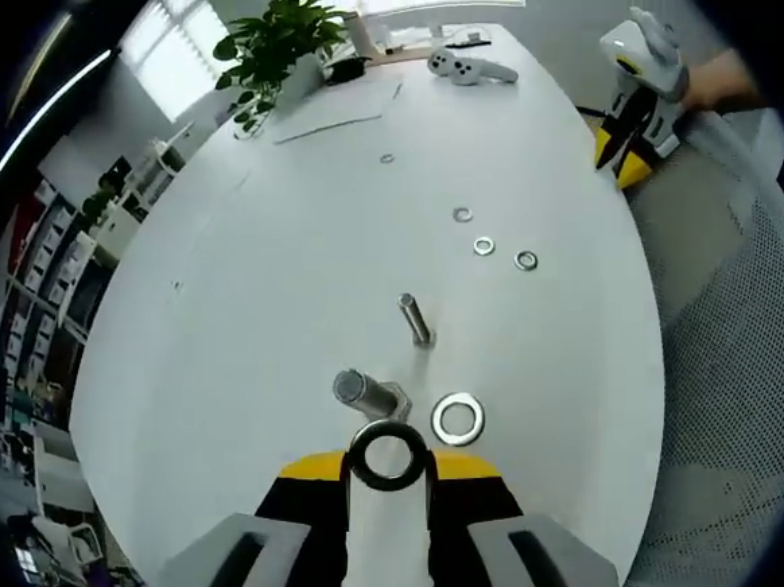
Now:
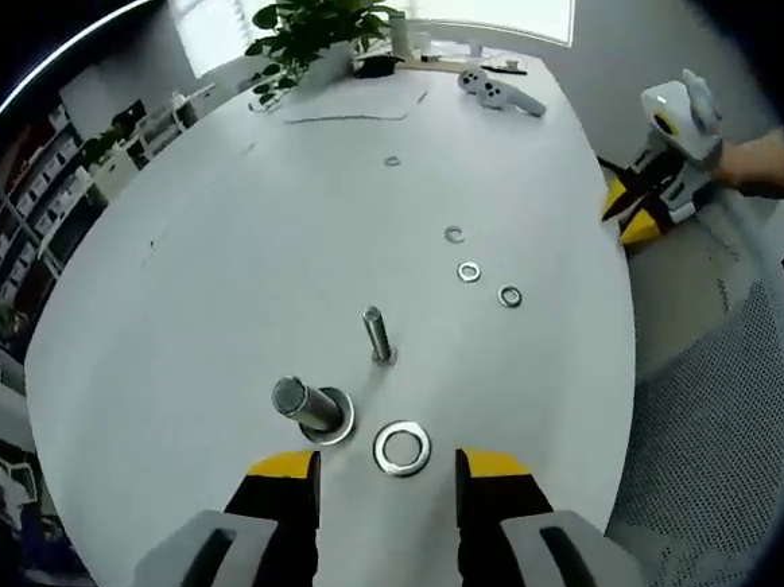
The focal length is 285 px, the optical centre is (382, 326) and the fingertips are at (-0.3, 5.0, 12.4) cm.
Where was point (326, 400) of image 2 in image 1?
[382, 385]
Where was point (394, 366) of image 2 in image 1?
[435, 346]
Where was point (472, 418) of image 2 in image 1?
[517, 380]
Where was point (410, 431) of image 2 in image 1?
[463, 402]
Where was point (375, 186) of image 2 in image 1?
[374, 185]
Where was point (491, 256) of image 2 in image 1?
[500, 227]
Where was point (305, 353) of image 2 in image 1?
[348, 348]
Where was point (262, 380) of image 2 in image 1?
[312, 383]
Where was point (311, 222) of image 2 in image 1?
[326, 231]
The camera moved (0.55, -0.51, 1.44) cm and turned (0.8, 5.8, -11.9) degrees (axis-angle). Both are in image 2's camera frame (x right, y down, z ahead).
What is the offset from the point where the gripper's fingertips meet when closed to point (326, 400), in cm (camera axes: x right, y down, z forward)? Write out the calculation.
Match in image 1: (382, 385)
Lens distortion: too large to triangulate
Estimated depth ≈ 14.9 cm
Right of the camera = (x - centre x) × depth / focal length = (326 - 382) × 14.9 / 285 = -2.9 cm
Down from the camera = (y - centre y) × depth / focal length = (400 - 326) × 14.9 / 285 = 3.9 cm
Offset = (right, down, depth) - fingertips = (-2.9, 3.9, 14.9) - (-0.3, 5.0, 12.4) = (-2.6, -1.1, 2.5) cm
If I closed now, would that point be between the fingertips? no
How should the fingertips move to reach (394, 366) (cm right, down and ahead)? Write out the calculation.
Match in image 1: (435, 346)
Lens distortion: small
Corrected for the turn = (435, 346) rotated by (-0.8, -5.8, 11.9) degrees = (400, 357)
Parallax in y = 357 - 366 = -9 px, too small to triangulate
Estimated depth ≈ 19.3 cm
Right of the camera = (x - centre x) × depth / focal length = (394 - 382) × 19.3 / 285 = 0.8 cm
Down from the camera = (y - centre y) × depth / focal length = (366 - 326) × 19.3 / 285 = 2.7 cm
Offset = (right, down, depth) - fingertips = (0.8, 2.7, 19.3) - (-0.3, 5.0, 12.4) = (1.1, -2.3, 6.9) cm
If I closed now, would that point be between the fingertips? no
